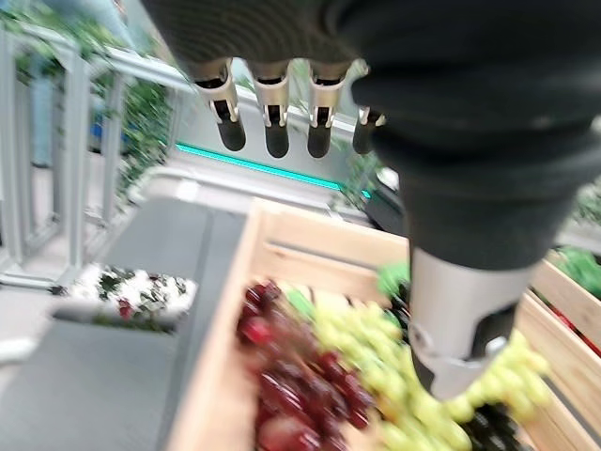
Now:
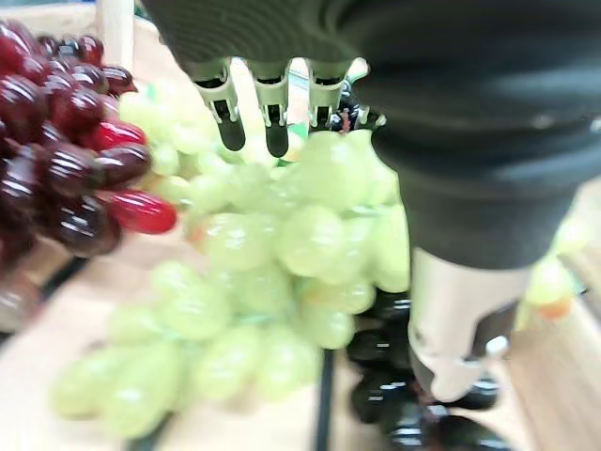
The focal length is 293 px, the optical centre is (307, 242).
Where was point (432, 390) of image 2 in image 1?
on the gripper
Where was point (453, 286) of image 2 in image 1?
on the gripper
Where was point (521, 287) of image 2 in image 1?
on the gripper
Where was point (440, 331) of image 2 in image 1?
on the gripper
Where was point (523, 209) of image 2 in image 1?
on the gripper
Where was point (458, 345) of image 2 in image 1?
on the gripper
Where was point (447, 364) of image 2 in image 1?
on the gripper
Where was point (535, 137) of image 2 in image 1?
on the gripper
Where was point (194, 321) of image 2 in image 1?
out of view
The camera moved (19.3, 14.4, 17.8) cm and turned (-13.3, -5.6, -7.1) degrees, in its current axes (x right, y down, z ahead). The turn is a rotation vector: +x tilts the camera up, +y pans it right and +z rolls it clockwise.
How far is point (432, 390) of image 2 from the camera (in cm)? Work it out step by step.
Match in image 1: it moves with the camera, so can't triangulate
Depth by eye ≈ 9.2 cm
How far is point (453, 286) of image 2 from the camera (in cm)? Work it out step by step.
Match in image 1: it moves with the camera, so can't triangulate
Depth by eye ≈ 7.0 cm
